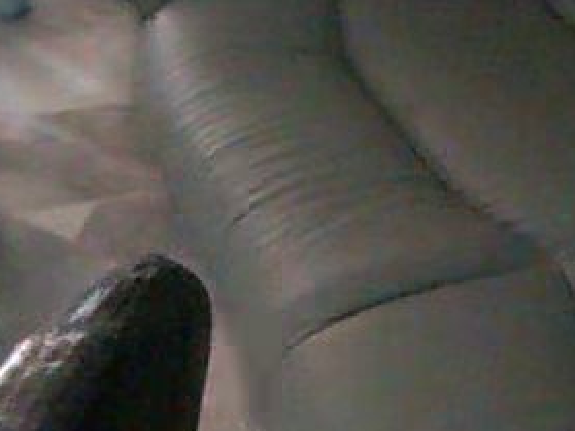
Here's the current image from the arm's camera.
Distance of the sofa seat at (475,147) from the lens? I need it in centimetres. Reply in plain English.
The distance between the camera and the sofa seat at (475,147) comes out to 82.1 centimeters.
Distance of the spot at (530,85) from the lens? I need it in centimetres. Reply in plain English.
The distance between the camera and the spot at (530,85) comes out to 89.2 centimeters.
Distance of the spot at (184,178) from the lens? I need it in centimetres. Reply in plain English.
The distance between the camera and the spot at (184,178) comes out to 89.2 centimeters.
Distance of the spot at (320,1) from the lens? I need it in centimetres. Reply in plain English.
The distance between the camera and the spot at (320,1) comes out to 103.2 centimeters.
Distance of the spot at (326,368) from the lens? I need it in centimetres. Reply in plain English.
The distance between the camera and the spot at (326,368) comes out to 62.5 centimeters.
Distance of the spot at (569,269) from the lens? I need it in centimetres. Reply in plain English.
The distance between the camera and the spot at (569,269) comes out to 68.5 centimeters.
